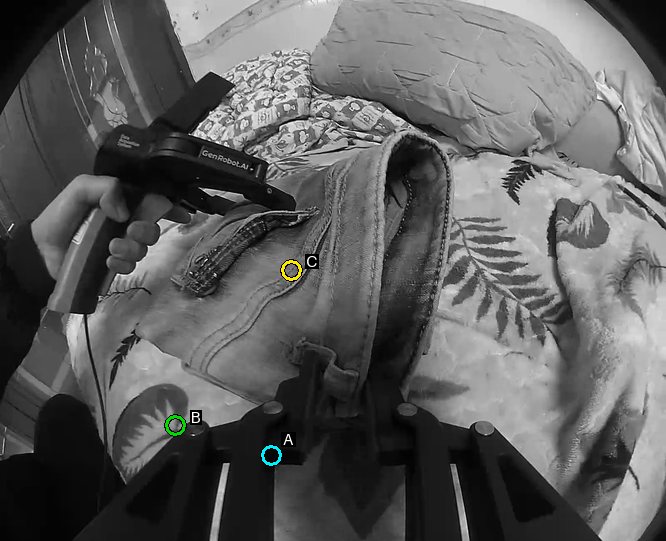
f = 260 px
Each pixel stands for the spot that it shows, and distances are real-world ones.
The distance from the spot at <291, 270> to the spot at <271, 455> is 10.1 cm.
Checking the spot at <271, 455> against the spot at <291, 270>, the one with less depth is the spot at <271, 455>.
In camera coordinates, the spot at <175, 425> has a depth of 14.8 cm.
